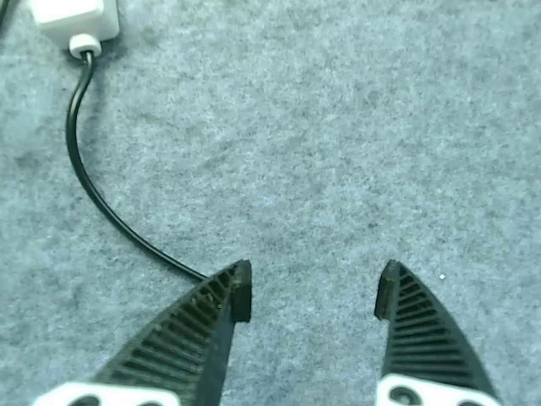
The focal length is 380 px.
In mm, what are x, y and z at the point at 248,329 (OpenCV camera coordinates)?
(-12, 48, 146)

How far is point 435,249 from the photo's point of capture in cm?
15.4

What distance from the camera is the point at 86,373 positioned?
0.141m

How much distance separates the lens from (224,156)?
0.158 metres

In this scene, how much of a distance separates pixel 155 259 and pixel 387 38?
0.137 m

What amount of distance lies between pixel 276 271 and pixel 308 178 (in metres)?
0.040

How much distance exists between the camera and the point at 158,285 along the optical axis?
0.148m

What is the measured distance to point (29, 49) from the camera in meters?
0.163

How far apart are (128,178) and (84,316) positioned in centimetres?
5.5

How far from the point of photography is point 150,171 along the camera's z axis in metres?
0.155

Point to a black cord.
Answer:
(99, 200)

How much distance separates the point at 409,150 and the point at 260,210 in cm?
6.8

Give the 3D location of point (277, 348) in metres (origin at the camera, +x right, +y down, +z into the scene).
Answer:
(-0.001, 0.055, 0.145)

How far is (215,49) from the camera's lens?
16.7 cm

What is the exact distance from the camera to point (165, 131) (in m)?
0.159
